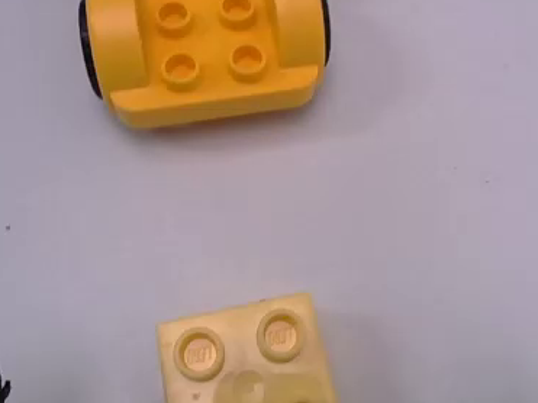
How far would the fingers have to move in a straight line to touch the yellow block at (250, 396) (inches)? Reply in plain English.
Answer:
Right now, the yellow block at (250, 396) is 0.6in from the gripper tips.
